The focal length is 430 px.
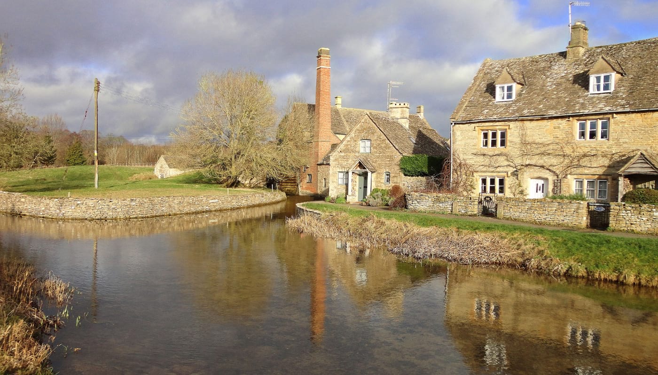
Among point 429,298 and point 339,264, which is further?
point 339,264

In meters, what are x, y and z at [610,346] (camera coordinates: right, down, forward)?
(6.16, 3.49, 9.45)

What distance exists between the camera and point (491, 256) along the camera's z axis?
16406mm

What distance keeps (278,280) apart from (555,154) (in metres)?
17.5

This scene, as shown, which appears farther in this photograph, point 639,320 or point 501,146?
point 501,146

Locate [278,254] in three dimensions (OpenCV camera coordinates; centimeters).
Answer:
(-211, 278, 1789)

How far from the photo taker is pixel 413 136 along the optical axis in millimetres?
34844

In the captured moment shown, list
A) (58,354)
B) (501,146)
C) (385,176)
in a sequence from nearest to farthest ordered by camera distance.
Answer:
(58,354)
(501,146)
(385,176)

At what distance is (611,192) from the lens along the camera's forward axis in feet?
71.4

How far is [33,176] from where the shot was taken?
153 feet

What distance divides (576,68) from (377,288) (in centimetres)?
2007

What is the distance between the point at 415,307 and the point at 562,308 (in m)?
4.07

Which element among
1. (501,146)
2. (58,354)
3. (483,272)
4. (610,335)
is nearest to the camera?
(58,354)

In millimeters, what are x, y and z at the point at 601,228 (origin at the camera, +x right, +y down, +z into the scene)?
(11589, 1727, 18328)

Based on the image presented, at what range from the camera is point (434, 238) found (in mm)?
17984

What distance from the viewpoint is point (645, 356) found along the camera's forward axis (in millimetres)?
9008

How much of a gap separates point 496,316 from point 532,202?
10859 mm

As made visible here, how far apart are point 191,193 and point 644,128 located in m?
29.4

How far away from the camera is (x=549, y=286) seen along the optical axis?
14.0 meters

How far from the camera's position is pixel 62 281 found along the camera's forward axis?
1275cm

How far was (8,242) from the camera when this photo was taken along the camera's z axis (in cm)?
1841

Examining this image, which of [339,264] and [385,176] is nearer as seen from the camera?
[339,264]

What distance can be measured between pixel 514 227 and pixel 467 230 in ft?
6.27
